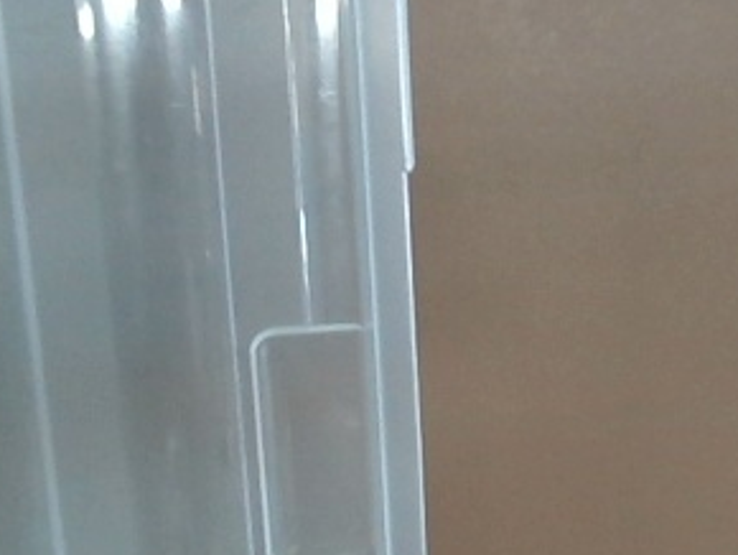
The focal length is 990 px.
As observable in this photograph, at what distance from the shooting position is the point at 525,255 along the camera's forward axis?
51.3 cm

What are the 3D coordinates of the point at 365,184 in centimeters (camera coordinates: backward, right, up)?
(-32.2, 0.0, 3.0)

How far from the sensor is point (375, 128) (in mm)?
316

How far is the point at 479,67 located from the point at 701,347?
19.5cm

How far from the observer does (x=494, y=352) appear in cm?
52.5

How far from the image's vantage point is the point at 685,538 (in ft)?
1.802

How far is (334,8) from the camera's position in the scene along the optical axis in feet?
1.042

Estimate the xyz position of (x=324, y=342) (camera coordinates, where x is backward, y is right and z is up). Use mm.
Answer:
(-344, -14, -22)

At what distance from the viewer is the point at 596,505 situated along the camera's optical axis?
545 millimetres

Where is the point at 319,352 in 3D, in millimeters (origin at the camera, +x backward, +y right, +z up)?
(-345, -16, -25)

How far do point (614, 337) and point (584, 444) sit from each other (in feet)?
0.205

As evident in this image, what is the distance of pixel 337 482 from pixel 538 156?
8.78 inches

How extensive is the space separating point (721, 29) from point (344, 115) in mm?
260

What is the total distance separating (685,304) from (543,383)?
89 mm

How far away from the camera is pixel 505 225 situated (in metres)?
0.510

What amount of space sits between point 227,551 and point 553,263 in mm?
235

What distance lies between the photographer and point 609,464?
1.770 feet

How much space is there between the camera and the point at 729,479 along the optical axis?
54.2 cm
